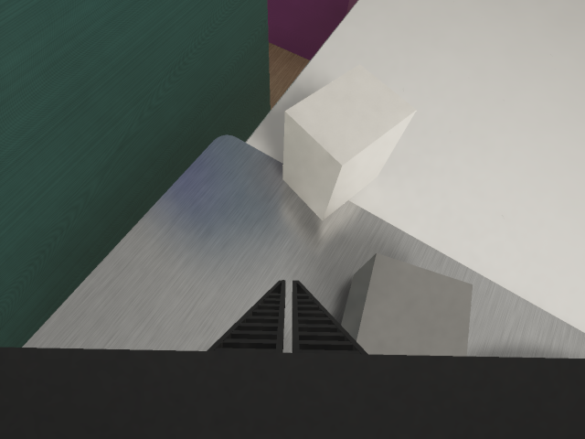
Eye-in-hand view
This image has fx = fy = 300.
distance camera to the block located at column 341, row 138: 18.1 cm.
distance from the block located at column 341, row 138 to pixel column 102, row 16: 44.5 cm.
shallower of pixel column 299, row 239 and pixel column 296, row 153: Pixel column 296, row 153.
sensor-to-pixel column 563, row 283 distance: 24.1 cm.
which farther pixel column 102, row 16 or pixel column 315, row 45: Pixel column 315, row 45.
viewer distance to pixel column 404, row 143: 28.9 cm.
